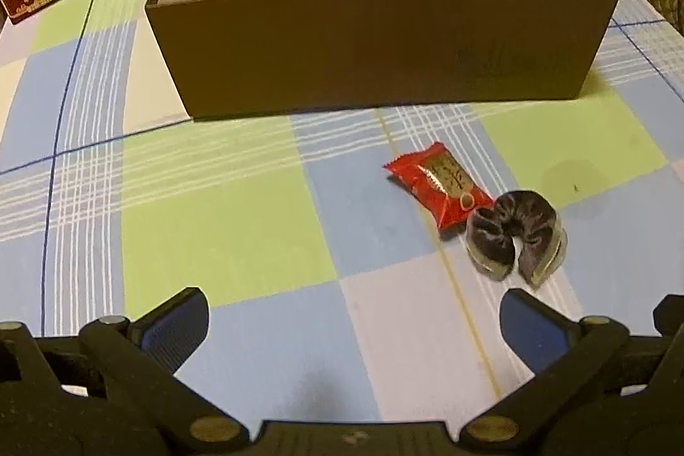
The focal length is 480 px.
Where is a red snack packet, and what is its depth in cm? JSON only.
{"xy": [436, 179], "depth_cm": 31.2}
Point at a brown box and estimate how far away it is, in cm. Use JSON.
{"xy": [524, 36], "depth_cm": 32.6}
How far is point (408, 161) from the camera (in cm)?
32.7
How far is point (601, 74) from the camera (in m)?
0.407
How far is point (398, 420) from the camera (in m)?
0.249
